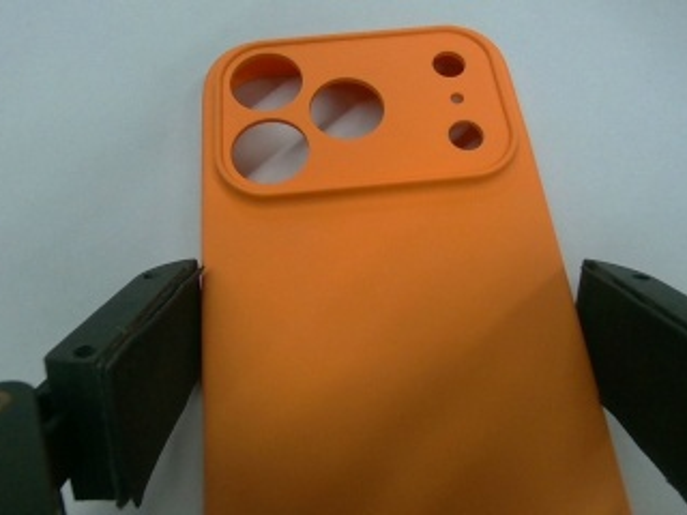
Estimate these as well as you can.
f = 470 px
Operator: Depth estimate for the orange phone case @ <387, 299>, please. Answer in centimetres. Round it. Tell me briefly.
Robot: The orange phone case @ <387, 299> sits 8 cm from the camera.
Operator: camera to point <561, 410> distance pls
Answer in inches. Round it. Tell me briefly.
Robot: The distance between the lens and point <561, 410> is 3 in.
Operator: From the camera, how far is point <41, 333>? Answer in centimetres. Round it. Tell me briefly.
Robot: Measured from the camera, point <41, 333> is 10 cm away.
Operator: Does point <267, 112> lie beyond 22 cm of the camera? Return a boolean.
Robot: false
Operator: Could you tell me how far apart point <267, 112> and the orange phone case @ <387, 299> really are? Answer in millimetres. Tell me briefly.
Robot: The distance of point <267, 112> from the orange phone case @ <387, 299> is about 46 mm.
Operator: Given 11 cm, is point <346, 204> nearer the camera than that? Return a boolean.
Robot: true
